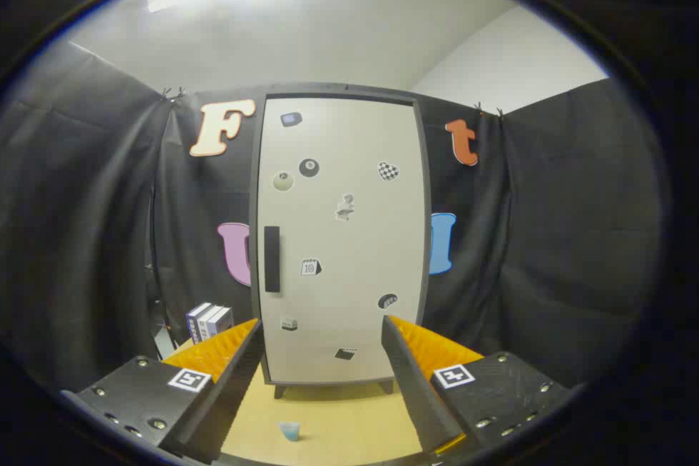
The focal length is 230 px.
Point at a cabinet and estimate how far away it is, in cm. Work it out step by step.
Pixel: (340, 239)
Opposite edges: (256, 239), (429, 239)
Size in pixels = 429 - 256 = 173 px
True size: about 34.0 cm
Depth = focal length * true size / size in pixels = 230 * 34.0 / 173 = 45.2 cm
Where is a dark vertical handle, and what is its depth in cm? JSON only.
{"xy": [272, 258], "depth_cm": 41.7}
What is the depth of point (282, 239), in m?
0.428
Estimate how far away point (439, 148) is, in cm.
85.9
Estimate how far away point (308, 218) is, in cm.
42.9
